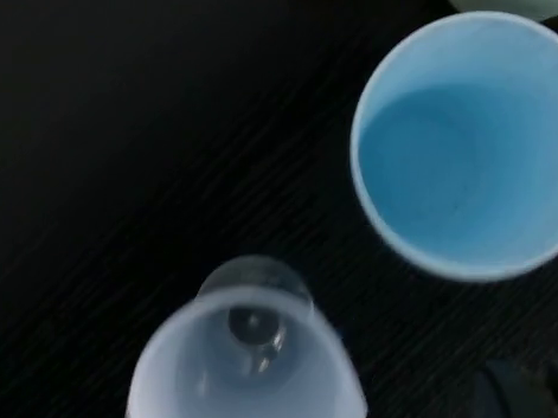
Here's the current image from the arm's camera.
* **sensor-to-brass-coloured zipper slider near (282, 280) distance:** not in this picture
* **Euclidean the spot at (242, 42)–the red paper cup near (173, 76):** red paper cup not found
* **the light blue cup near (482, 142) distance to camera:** 11.9 inches
